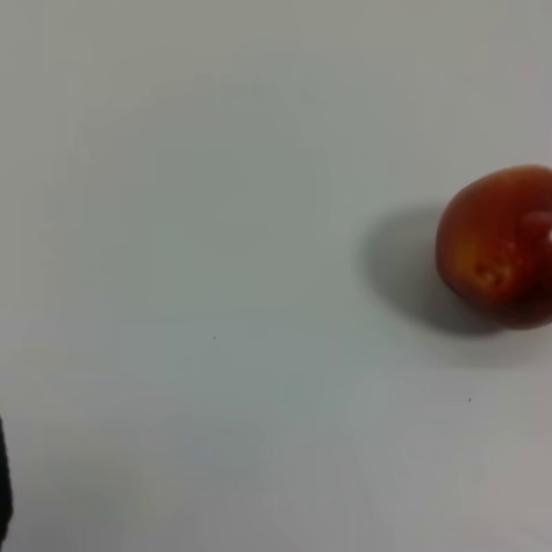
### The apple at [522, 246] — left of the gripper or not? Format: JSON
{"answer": false}

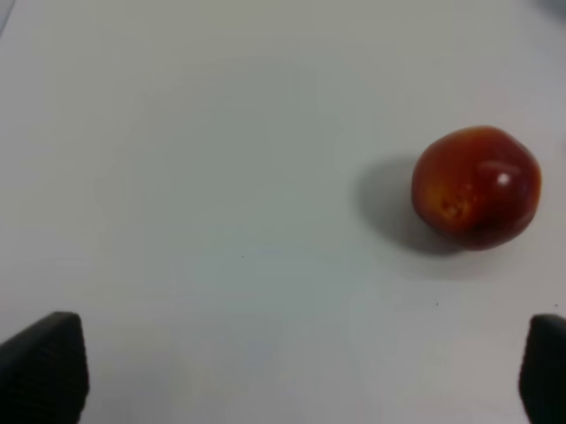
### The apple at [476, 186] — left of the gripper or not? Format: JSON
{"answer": false}

